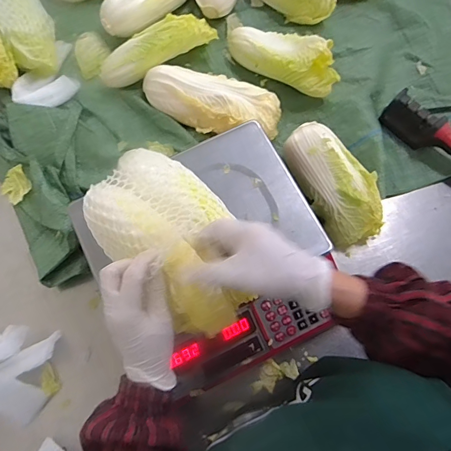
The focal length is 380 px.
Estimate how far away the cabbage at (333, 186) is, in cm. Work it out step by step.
Endpoints: (304, 123), (372, 237)
Physical size ≈ 20.7 cm
Size in the image = √((372 - 304)² + (237 - 123)²) = 133 px
Depth = focal length · physical size / size in the image = 380 · 20.7 / 133 = 59.1 cm
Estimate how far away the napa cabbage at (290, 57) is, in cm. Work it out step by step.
Endpoints: (227, 39), (340, 77)
Physical size ≈ 20.1 cm
Size in the image = √((340 - 227)² + (77 - 39)²) = 119 px
Depth = focal length · physical size / size in the image = 380 · 20.1 / 119 = 64.2 cm
